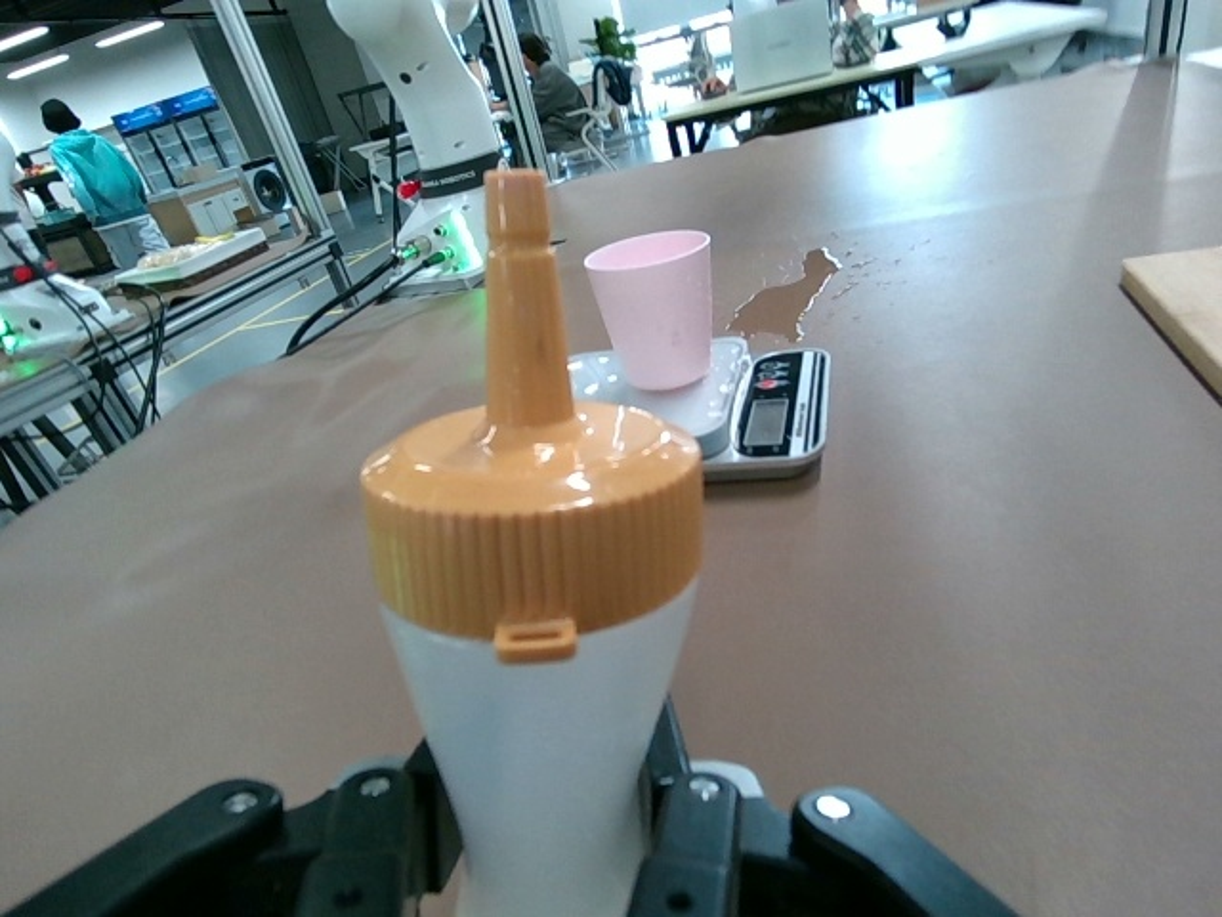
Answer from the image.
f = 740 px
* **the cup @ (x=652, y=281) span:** 0.10 metres
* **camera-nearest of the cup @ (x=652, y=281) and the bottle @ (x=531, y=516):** the bottle
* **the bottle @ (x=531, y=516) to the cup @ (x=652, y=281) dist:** 0.35 metres
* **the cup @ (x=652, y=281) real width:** 0.07 metres
